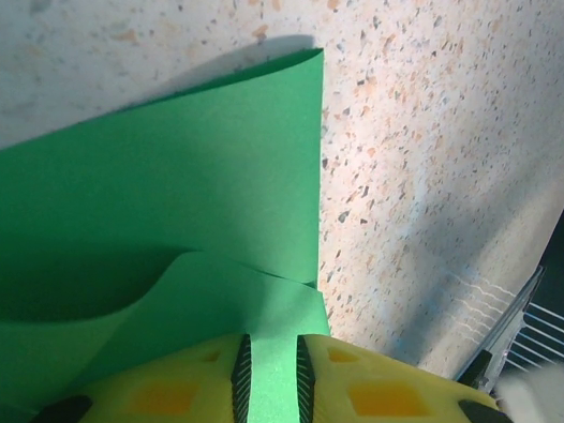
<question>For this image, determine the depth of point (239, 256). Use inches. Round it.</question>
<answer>About 3 in</answer>
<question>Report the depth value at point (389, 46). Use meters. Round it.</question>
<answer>About 0.09 m</answer>
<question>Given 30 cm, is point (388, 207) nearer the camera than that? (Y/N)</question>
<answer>Y</answer>
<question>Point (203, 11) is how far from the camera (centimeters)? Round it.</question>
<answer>About 6 cm</answer>
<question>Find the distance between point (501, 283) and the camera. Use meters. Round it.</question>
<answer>About 0.36 m</answer>
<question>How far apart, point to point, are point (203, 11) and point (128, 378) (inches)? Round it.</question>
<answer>About 2 in</answer>
